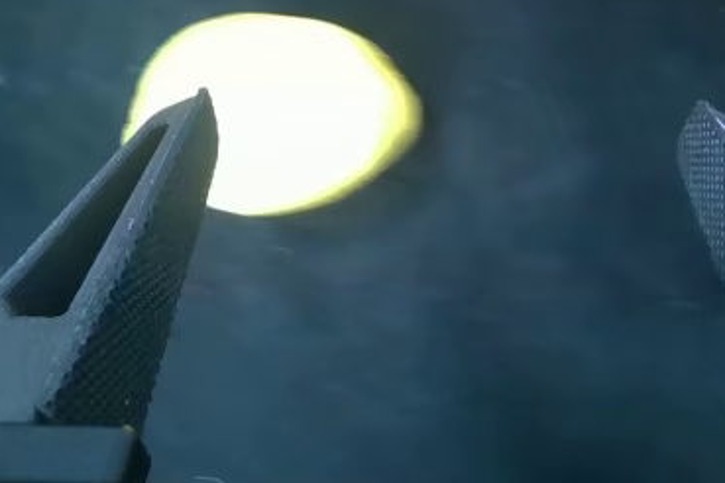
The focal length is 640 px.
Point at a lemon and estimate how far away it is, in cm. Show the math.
Pixel: (278, 112)
Edge pixels: (171, 36), (367, 180)
Size in the image = √((367 − 171)² + (180 − 36)²) = 243 px
Real size ≈ 7.7 cm
Depth = focal length × real size ÷ size in the image = 640 × 7.7 ÷ 243 = 20.3 cm
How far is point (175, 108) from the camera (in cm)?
11.8
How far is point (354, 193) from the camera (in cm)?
24.2
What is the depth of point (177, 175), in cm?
10.9
